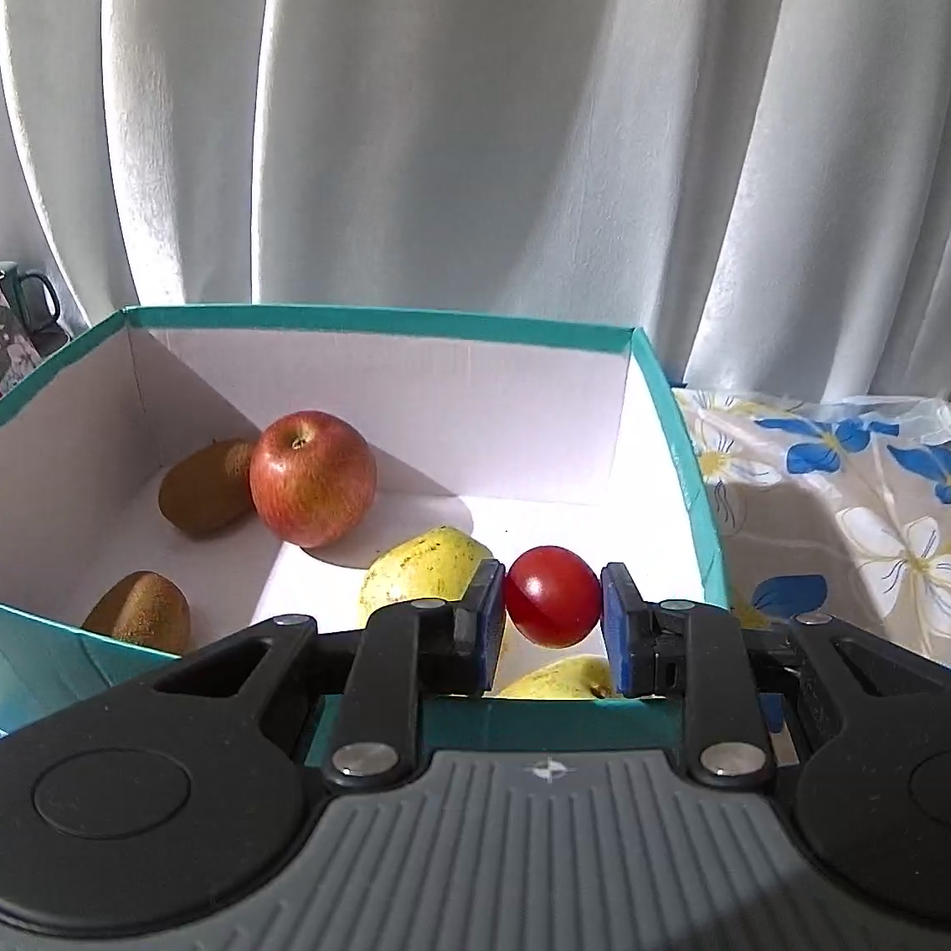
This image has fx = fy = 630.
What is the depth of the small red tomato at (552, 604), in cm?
13.5
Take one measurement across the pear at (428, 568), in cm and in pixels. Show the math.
Physical size ≈ 5.1 cm
Edge pixels: (362, 584), (491, 553)
Size in pixels = √((491 - 362)² + (584 - 553)²) = 133 px
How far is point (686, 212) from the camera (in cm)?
41.4
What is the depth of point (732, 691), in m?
0.068
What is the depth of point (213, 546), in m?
0.288
